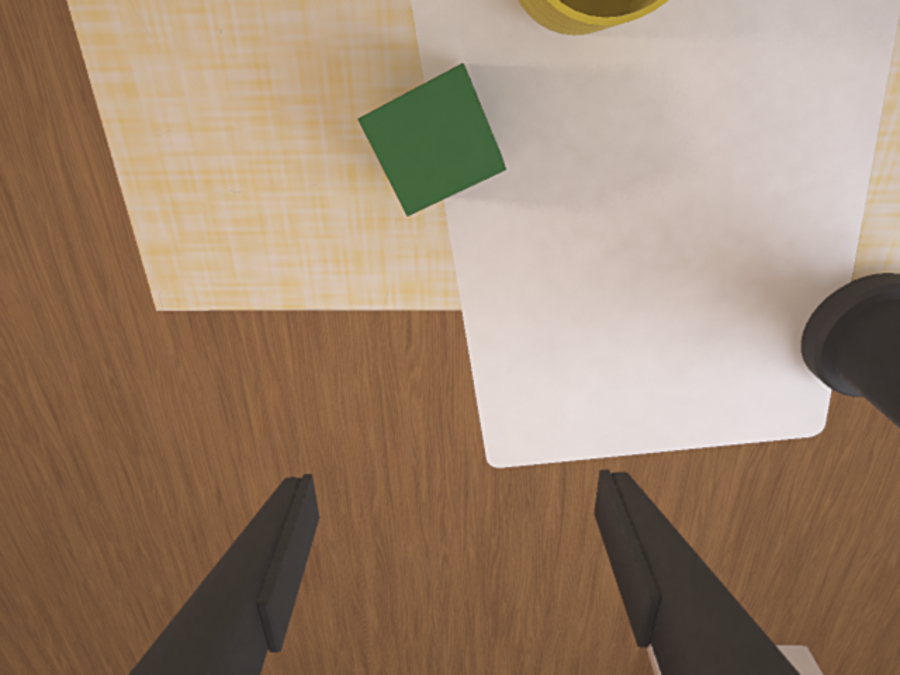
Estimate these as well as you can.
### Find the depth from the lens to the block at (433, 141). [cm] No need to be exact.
About 28 cm

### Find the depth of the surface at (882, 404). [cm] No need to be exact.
About 33 cm

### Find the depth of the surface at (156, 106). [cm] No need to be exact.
About 34 cm

